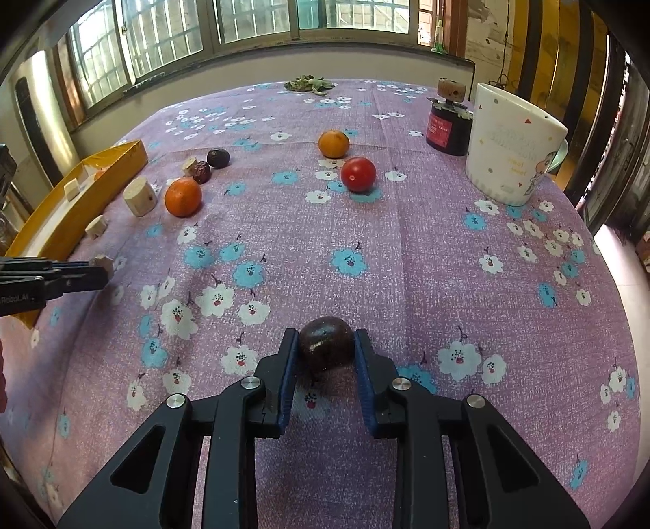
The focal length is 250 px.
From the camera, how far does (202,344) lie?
0.424ft

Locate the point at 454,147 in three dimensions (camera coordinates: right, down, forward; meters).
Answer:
(0.157, -0.149, 0.241)

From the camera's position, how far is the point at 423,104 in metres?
0.38

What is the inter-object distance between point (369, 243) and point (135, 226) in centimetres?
22.5

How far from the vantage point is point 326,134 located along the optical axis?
22.6cm

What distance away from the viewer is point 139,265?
16.8 centimetres

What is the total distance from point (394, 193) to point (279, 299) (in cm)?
13.2

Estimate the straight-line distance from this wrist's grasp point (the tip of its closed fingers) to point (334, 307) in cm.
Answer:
2.1

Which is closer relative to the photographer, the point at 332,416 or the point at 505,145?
the point at 332,416

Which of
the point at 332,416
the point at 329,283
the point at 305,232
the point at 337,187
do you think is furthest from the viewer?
the point at 337,187

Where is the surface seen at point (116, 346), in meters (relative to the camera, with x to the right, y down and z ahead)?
(-0.144, 0.052, 0.125)

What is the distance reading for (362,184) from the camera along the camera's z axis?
189mm

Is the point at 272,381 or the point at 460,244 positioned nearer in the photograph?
the point at 272,381

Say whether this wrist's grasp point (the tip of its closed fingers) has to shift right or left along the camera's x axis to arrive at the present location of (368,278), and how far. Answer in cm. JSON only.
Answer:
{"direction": "right", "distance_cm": 2.7}

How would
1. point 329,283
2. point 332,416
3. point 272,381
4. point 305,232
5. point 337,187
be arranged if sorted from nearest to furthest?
point 272,381
point 332,416
point 329,283
point 305,232
point 337,187

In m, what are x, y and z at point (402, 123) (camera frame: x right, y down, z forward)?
(0.117, -0.217, 0.306)

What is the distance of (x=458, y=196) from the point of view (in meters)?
0.20

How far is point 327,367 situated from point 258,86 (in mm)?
670

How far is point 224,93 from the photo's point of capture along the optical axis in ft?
1.67

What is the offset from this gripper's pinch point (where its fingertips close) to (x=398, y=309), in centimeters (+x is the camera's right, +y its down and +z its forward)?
(4.2, -1.5, 0.8)

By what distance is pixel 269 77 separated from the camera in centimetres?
96.0

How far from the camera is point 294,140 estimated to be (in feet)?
0.89

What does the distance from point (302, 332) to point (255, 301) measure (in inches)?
1.73

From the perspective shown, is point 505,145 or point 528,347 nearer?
point 528,347

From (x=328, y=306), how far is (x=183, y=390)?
0.10 m

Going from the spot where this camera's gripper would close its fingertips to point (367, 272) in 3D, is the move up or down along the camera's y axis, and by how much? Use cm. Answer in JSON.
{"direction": "up", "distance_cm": 3.6}

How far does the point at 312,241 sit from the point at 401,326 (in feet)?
0.27
